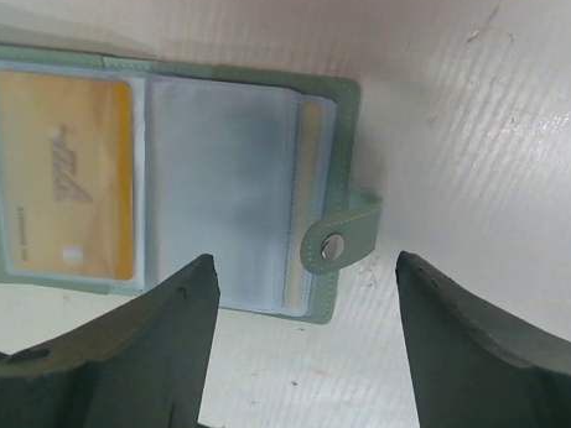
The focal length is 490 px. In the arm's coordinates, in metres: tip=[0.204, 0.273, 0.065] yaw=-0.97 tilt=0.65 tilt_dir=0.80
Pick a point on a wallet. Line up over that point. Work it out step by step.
Wallet: at (130, 166)
Going straight down, the gripper lands at: (312, 237)
Gap right in the picture ≈ -0.075 m
Gap up in the picture ≈ 0.019 m
Picture right, in the arm's axes = (cos(yaw), sin(yaw)) = (cos(-0.97), sin(-0.97)) = (0.565, -0.825)
Picture up, in the arm's axes = (-sin(yaw), cos(yaw)) = (0.825, 0.565)
Move = gap right × picture right + gap up × picture up = -0.075 × (0.565, -0.825) + 0.019 × (0.825, 0.565) = (-0.027, 0.073) m
Goal = tip + move = (0.204, 0.273) + (-0.027, 0.073) = (0.177, 0.346) m
Distance to move = √((-0.027)² + 0.073²) = 0.078 m
Lined up before moving (within 0.02 m)? 0.078 ≥ 0.02, so no
